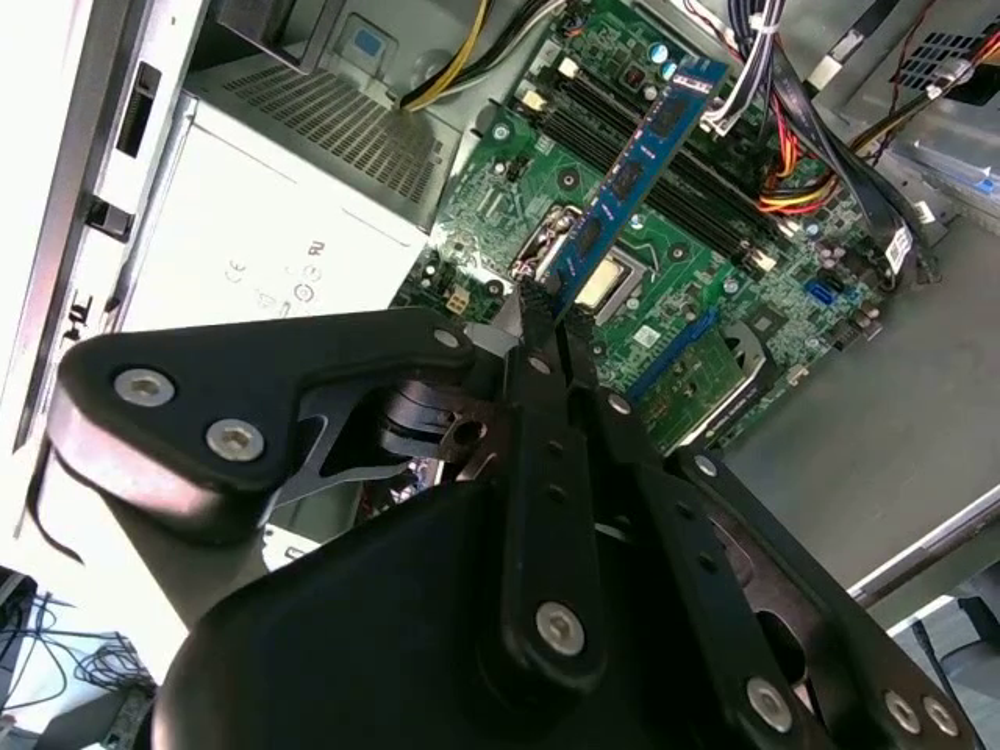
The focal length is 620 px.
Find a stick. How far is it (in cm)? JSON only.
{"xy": [647, 141], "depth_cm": 15.0}
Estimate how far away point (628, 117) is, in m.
0.30
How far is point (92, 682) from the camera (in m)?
1.89
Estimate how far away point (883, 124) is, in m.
0.26
